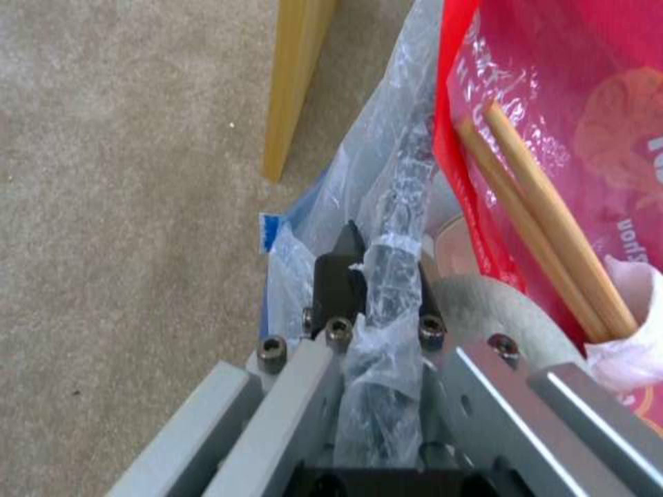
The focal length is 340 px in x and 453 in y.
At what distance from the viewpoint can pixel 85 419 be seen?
0.31 m

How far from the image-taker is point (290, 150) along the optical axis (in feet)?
1.53

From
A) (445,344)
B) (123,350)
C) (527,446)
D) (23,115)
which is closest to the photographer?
(527,446)

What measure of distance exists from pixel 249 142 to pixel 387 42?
0.32m

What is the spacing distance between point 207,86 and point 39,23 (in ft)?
0.72

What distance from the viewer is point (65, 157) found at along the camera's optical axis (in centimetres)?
38.8

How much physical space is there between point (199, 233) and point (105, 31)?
27.7 cm

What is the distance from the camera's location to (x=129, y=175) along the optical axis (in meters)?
0.40

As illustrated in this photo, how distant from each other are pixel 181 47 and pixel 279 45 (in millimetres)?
258

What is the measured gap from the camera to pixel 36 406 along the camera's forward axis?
0.993ft

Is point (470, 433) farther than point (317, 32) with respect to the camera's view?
No

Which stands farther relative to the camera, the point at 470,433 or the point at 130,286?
the point at 130,286

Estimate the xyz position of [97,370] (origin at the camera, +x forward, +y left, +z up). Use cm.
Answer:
(32.3, 22.6, -8.8)

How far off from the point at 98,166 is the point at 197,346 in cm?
20.5

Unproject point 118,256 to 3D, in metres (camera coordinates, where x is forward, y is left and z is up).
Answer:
(0.364, 0.231, -0.005)

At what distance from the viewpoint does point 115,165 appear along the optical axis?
399mm

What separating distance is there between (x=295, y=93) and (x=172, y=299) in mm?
216

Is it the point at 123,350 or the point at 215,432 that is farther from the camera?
the point at 123,350

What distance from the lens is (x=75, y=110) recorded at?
41.2 centimetres

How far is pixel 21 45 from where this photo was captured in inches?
16.78

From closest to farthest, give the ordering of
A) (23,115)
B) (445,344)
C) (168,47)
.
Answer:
(445,344) → (23,115) → (168,47)

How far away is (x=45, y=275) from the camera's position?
34.0cm

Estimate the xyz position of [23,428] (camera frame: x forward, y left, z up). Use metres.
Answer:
(0.295, 0.272, -0.119)
